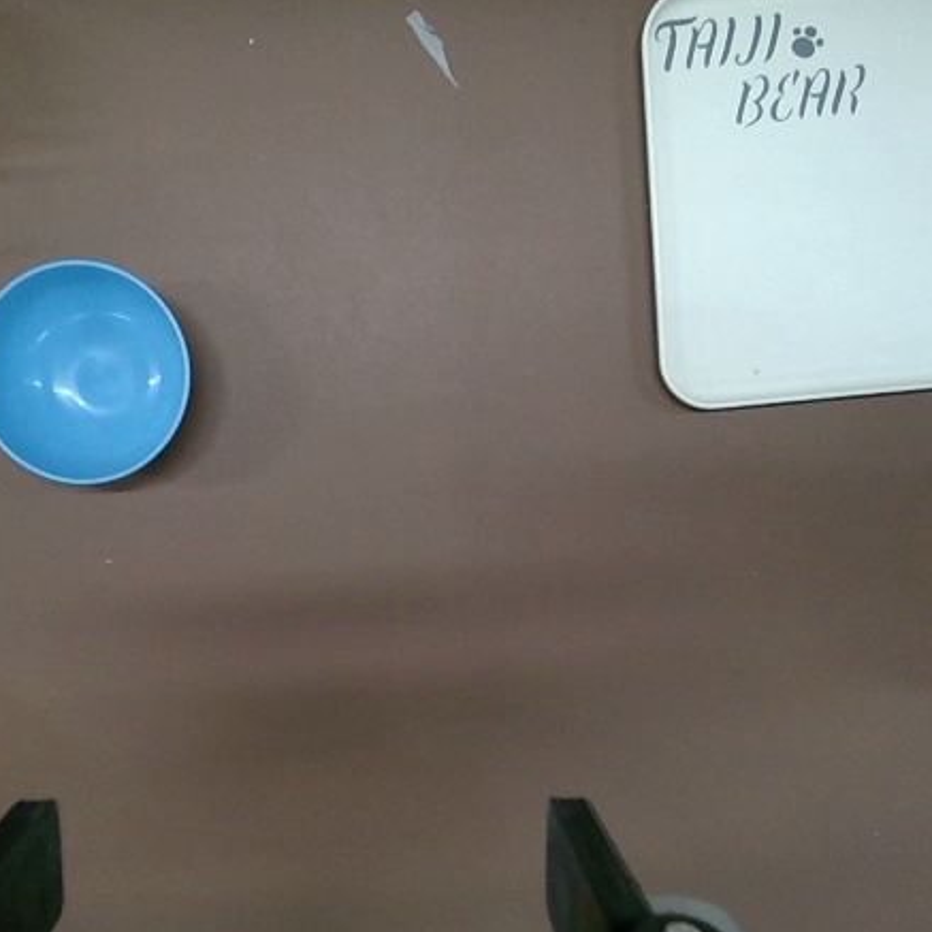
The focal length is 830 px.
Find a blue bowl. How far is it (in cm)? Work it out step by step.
Location: (79, 365)
Endpoints: (79, 261), (79, 483)
Apparent size = 483 - 261 = 222 px
True size ~ 13.6 cm
Distance from the camera = focal length * true size / apparent size = 830 * 13.6 / 222 = 50.8 cm
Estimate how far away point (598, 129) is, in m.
0.528
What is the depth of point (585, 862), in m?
0.124
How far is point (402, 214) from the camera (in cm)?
53.6
